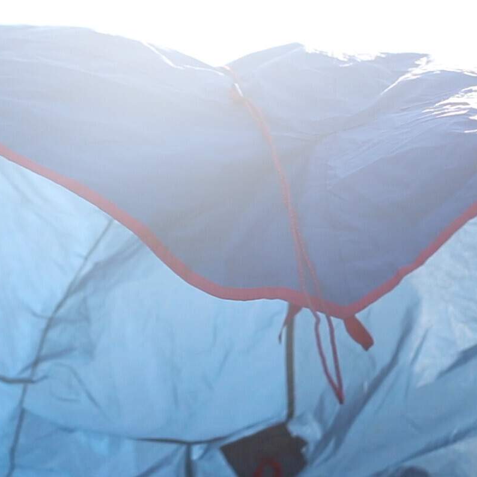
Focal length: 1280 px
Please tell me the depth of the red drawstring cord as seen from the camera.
2.16 m
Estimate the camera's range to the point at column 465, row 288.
2.33 m
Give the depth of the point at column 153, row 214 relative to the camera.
2.17 m
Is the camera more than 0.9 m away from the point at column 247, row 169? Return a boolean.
true
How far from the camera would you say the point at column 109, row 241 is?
2.46 m
